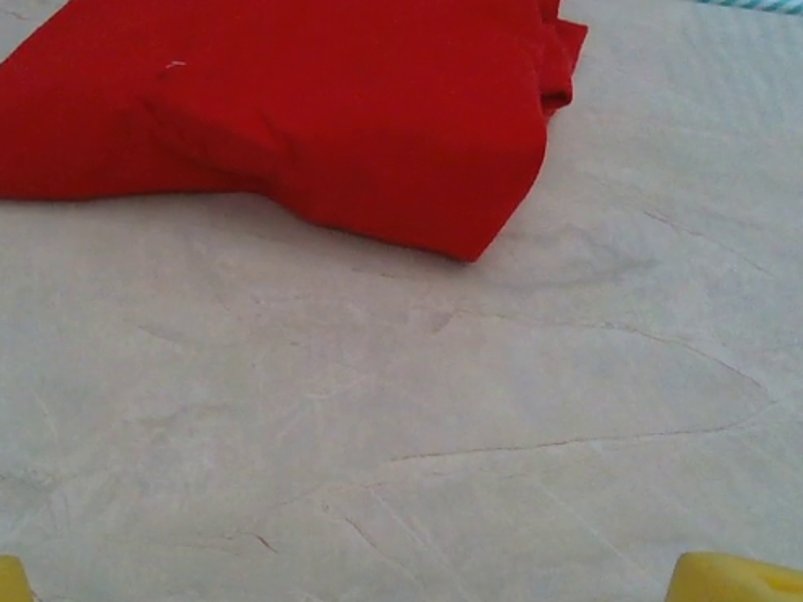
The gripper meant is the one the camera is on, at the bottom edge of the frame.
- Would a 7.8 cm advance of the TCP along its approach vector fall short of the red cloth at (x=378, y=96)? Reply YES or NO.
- YES
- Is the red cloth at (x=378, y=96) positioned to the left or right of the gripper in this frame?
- The red cloth at (x=378, y=96)? right.
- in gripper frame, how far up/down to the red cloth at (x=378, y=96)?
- Move 5.7 cm up.
